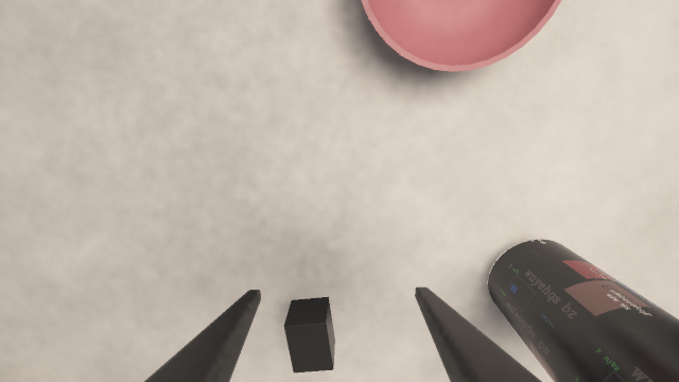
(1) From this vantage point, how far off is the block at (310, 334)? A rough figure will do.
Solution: Somewhere near 0.21m.
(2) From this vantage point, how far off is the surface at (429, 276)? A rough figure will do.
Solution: Somewhere near 0.23m.
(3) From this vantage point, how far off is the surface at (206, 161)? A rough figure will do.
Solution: Somewhere near 0.21m.
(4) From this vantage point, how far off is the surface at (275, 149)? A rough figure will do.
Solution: Somewhere near 0.21m.
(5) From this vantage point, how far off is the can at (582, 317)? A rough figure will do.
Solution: Somewhere near 0.15m.
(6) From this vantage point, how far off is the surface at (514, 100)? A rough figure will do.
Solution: Somewhere near 0.20m.
